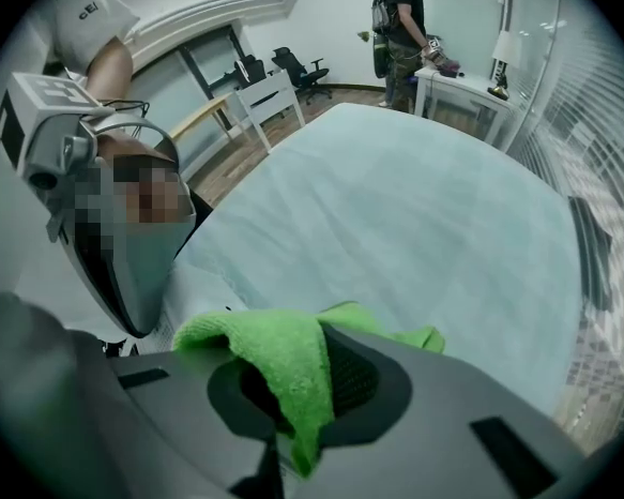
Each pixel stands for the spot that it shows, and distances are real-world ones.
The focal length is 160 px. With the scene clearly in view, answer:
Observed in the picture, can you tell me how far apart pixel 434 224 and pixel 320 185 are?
158mm

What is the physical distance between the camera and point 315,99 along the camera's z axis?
8.001 ft

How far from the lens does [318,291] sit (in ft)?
0.54

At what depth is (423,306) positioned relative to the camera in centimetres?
13.4

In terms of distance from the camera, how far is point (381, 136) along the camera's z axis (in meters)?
0.25

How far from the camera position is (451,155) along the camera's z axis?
0.645 ft

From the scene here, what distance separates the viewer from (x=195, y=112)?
161.8 centimetres

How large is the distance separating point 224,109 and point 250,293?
3.20 metres

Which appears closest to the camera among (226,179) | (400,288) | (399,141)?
(400,288)

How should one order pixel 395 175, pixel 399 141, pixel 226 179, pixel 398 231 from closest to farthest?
pixel 398 231 → pixel 395 175 → pixel 399 141 → pixel 226 179

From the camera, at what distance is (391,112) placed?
0.28 meters

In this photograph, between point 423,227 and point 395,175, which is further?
point 395,175

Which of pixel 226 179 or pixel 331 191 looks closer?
pixel 331 191

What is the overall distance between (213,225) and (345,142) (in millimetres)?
272

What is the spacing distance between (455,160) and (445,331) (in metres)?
0.26

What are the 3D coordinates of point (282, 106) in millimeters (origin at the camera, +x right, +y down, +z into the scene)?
(-205, -966, 870)

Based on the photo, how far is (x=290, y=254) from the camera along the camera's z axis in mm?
190

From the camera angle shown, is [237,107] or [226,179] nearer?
[226,179]

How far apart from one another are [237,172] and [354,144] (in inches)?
78.37

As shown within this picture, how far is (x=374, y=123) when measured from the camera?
0.885 feet

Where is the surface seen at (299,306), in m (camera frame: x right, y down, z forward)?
(-0.013, 0.060, 0.163)

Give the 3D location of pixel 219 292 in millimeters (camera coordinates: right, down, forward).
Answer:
(-120, 57, 191)

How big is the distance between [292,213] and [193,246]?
18.2 centimetres
